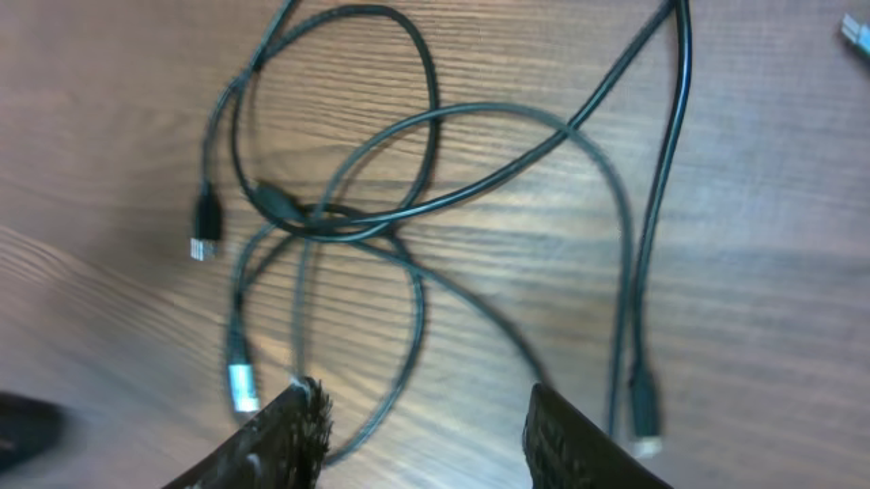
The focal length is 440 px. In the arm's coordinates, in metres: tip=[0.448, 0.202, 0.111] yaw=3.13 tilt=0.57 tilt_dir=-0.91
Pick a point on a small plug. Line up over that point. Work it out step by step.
Small plug: pixel (210, 212)
Going straight down, the gripper lands at: (527, 319)
Offset right in the image ≈ -0.199 m
Offset up in the image ≈ 0.055 m
Image right, in the arm's axes = (cos(yaw), sin(yaw)) = (cos(3.13), sin(3.13)) = (-1.000, 0.012)
Image up, in the arm's axes = (-sin(yaw), cos(yaw)) = (-0.012, -1.000)
Move = offset right × image right + offset up × image up = -0.199 × (-1.000, 0.012) + 0.055 × (-0.012, -1.000) = (0.198, -0.057) m
Goal = tip + move = (0.448, 0.202) + (0.198, -0.057) = (0.646, 0.145) m
Distance to move = √(0.198² + (-0.057)²) = 0.206 m
Lined up already (within 0.02 m)? 0.206 ≥ 0.02, so no
